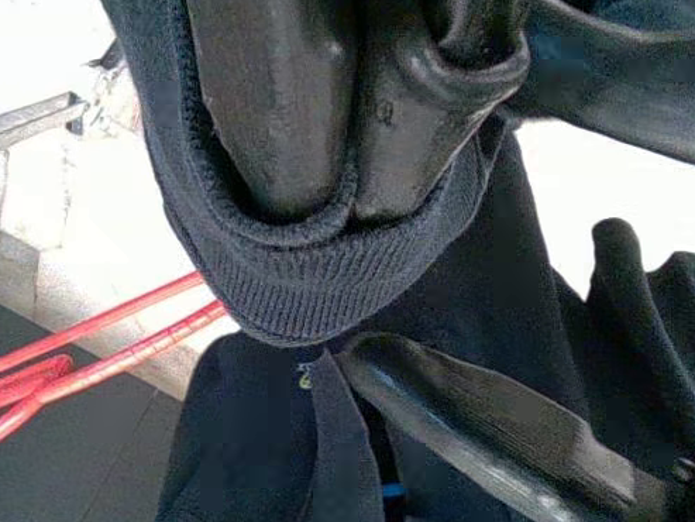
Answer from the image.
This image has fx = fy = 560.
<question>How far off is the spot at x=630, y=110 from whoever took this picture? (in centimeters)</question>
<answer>About 11.2 cm.</answer>
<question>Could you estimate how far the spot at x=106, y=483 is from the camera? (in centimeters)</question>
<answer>Somewhere near 70.6 cm.</answer>
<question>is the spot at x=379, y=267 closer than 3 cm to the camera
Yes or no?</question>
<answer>No.</answer>
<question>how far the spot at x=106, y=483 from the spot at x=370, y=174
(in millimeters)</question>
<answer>roughly 779 mm</answer>
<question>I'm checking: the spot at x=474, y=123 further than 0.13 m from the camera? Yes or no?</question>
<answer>No.</answer>
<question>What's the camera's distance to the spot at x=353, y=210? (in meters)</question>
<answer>The spot at x=353, y=210 sits about 0.069 m away.</answer>
